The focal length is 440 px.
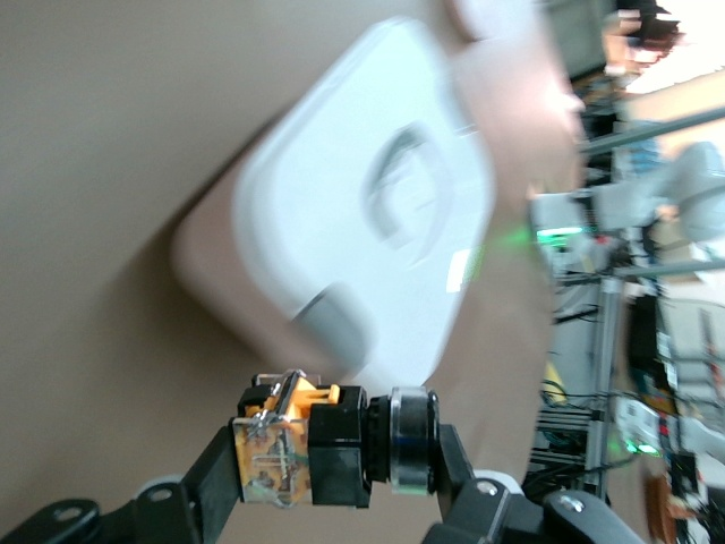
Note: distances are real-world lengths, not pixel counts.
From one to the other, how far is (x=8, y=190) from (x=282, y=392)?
0.914 feet

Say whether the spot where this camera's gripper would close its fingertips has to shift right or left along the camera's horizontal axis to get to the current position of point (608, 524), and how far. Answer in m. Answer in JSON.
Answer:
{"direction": "right", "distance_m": 0.063}

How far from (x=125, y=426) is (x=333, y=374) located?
0.552ft

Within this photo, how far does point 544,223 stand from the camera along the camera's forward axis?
3.499ft

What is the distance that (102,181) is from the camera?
1.134 ft

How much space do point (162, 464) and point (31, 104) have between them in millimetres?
289

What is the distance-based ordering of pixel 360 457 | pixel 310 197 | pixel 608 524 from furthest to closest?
1. pixel 310 197
2. pixel 360 457
3. pixel 608 524

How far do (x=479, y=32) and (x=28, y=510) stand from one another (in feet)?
3.525

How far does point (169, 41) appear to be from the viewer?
0.405 meters

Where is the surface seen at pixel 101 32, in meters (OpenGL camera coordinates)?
(-0.219, 0.202, -0.360)

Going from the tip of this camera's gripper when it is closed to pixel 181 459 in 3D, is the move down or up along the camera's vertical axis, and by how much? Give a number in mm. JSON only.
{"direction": "down", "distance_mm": 91}

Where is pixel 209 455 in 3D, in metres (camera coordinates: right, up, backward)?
(-0.049, -0.055, -0.135)

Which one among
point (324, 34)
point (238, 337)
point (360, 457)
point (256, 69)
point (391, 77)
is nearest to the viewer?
point (360, 457)

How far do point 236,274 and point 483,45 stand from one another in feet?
3.146

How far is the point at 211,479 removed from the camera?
0.126 meters

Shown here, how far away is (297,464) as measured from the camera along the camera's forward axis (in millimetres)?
142

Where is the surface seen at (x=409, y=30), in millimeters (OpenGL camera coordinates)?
(42, 239, -421)

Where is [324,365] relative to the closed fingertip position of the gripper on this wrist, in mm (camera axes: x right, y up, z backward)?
(-20, -2, -153)

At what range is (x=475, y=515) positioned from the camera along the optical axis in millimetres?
100

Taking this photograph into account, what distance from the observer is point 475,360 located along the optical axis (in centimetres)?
78.2

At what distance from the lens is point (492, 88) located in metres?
1.013

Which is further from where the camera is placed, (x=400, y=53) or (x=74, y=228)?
(x=400, y=53)

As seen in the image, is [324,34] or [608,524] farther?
[324,34]

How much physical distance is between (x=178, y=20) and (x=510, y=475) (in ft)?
2.872

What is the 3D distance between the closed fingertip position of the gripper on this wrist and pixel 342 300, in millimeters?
152

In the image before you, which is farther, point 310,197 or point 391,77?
point 391,77

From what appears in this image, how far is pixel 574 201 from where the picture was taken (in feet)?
3.401
